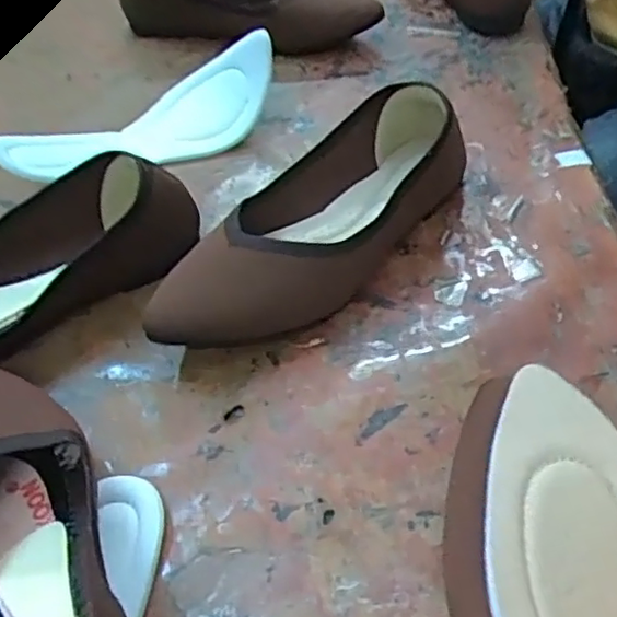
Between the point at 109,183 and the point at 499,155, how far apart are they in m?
0.28

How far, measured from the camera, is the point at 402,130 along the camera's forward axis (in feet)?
1.53

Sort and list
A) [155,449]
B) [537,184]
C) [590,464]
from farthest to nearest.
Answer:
[537,184] > [155,449] > [590,464]

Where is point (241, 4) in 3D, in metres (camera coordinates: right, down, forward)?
(-0.062, -0.281, 0.635)

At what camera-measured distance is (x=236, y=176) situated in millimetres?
525

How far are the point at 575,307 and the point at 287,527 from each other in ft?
0.69

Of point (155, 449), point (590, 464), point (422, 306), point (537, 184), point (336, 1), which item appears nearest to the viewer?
point (590, 464)

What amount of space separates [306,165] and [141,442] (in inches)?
8.06

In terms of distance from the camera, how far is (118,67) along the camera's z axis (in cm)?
65.0

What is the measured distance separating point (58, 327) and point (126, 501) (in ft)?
0.45

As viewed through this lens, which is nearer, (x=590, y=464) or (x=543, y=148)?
(x=590, y=464)

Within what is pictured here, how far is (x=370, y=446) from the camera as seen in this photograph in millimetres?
353

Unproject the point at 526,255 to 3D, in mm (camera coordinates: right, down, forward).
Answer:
(138, -33, 428)

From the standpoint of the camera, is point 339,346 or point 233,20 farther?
point 233,20

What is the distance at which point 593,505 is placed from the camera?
268 mm

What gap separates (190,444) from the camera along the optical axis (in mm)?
365

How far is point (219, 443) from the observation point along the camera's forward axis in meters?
0.36

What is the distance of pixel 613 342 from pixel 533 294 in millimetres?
54

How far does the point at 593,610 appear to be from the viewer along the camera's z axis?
25.6cm

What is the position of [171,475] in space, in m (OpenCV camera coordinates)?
(-0.071, 0.086, 0.356)

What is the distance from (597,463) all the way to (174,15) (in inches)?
22.64

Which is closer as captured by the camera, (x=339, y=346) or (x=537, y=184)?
(x=339, y=346)

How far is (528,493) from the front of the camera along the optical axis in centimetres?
26.6
